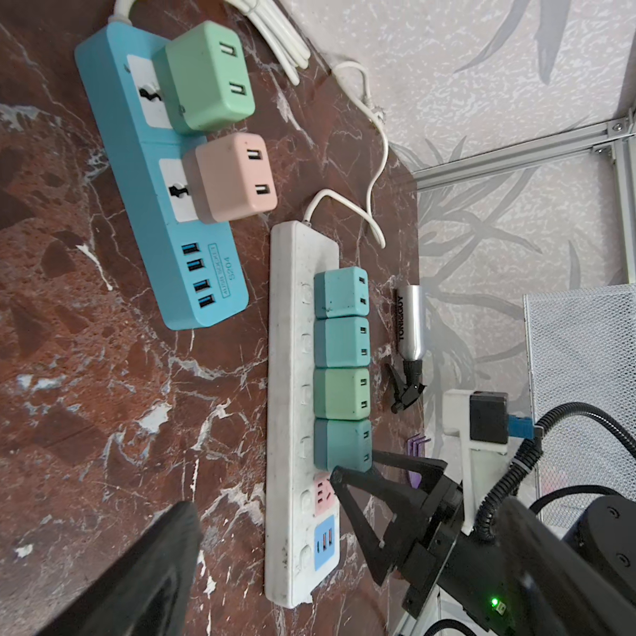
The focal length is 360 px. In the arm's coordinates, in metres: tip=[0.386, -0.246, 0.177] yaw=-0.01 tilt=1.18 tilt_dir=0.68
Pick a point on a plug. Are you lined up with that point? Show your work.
Plug: pixel (200, 64)
Spot straight below the gripper: (35, 459)
Error right in the image ≈ 0.022 m
Error up in the image ≈ 0.189 m
Image right, in the arm's axes = (cos(yaw), sin(yaw)) = (cos(-0.01), sin(-0.01)) = (1.000, -0.010)
Image up, in the arm's axes = (-sin(yaw), cos(yaw)) = (0.010, 1.000)
Move = error right × image right + error up × image up = 0.022 × (1.000, -0.010) + 0.189 × (0.010, 1.000) = (0.024, 0.189) m
New position = tip + move = (0.386, -0.246) + (0.024, 0.189) = (0.410, -0.057) m
Distance to move = √(0.024² + 0.189²) = 0.191 m
Lined up (within 0.02 m)? 0.191 ≥ 0.02, so no
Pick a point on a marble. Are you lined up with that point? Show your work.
Marble: pixel (37, 416)
Spot straight below the gripper: (35, 459)
Error right in the image ≈ -0.002 m
Error up in the image ≈ 0.019 m
Image right, in the arm's axes = (cos(yaw), sin(yaw)) = (cos(-0.01), sin(-0.01)) = (1.000, -0.010)
Image up, in the arm's axes = (-sin(yaw), cos(yaw)) = (0.010, 1.000)
Move = error right × image right + error up × image up = -0.002 × (1.000, -0.010) + 0.019 × (0.010, 1.000) = (-0.002, 0.019) m
New position = tip + move = (0.386, -0.246) + (-0.002, 0.019) = (0.384, -0.227) m
Distance to move = √((-0.002)² + 0.019²) = 0.019 m
Lined up (within 0.02 m)? 0.019 < 0.02, so yes
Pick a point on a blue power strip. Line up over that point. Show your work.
Blue power strip: pixel (189, 253)
Spot straight below the gripper: (35, 459)
Error right in the image ≈ 0.052 m
Error up in the image ≈ 0.107 m
Image right, in the arm's axes = (cos(yaw), sin(yaw)) = (cos(-0.01), sin(-0.01)) = (1.000, -0.010)
Image up, in the arm's axes = (-sin(yaw), cos(yaw)) = (0.010, 1.000)
Move = error right × image right + error up × image up = 0.052 × (1.000, -0.010) + 0.107 × (0.010, 1.000) = (0.053, 0.106) m
New position = tip + move = (0.386, -0.246) + (0.053, 0.106) = (0.439, -0.140) m
Distance to move = √(0.053² + 0.106²) = 0.119 m
Lined up before moving (within 0.02 m)? 0.119 ≥ 0.02, so no
